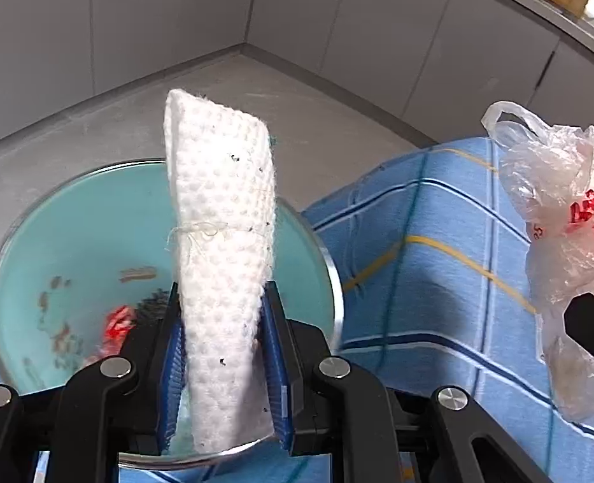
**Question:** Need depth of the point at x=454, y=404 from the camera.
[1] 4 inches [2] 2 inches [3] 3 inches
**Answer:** [3] 3 inches

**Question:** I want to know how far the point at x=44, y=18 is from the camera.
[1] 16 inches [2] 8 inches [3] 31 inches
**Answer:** [3] 31 inches

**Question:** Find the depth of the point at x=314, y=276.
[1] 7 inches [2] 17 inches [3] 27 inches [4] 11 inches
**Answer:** [4] 11 inches

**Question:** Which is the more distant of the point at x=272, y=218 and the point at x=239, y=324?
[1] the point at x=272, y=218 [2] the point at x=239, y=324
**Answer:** [1] the point at x=272, y=218

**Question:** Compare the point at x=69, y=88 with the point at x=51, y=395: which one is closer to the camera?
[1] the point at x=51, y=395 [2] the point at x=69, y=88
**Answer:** [1] the point at x=51, y=395

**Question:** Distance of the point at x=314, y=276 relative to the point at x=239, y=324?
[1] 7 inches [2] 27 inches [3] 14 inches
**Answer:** [1] 7 inches

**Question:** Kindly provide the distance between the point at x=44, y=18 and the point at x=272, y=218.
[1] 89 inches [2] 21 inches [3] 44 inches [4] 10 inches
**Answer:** [3] 44 inches

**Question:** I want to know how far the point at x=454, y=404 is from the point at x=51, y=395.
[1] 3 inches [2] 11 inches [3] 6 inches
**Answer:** [1] 3 inches

